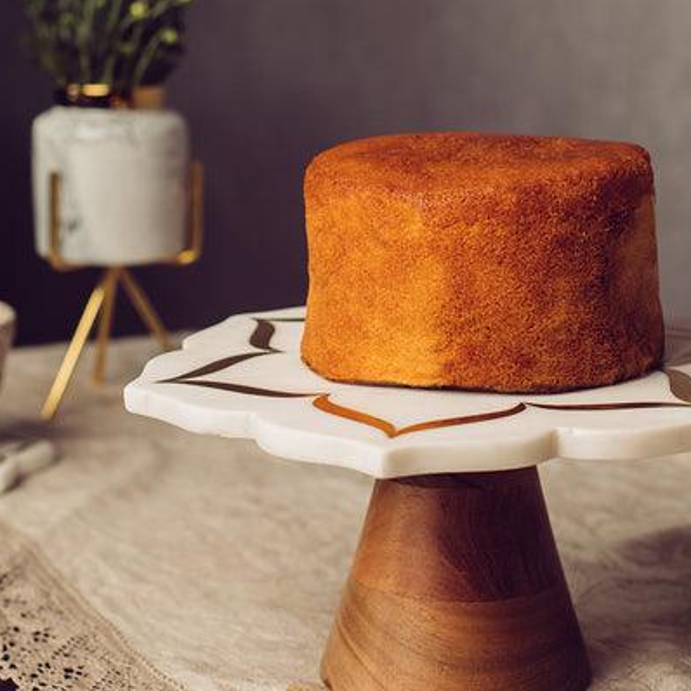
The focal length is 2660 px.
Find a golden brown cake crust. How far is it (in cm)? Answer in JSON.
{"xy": [483, 261], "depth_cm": 117.8}
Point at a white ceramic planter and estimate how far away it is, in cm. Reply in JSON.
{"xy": [111, 184], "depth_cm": 169.2}
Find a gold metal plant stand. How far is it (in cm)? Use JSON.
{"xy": [110, 290], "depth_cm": 176.7}
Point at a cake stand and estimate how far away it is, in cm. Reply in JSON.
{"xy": [459, 497], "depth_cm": 120.5}
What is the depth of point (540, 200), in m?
1.178
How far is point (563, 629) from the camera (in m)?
1.218
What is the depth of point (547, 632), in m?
1.210
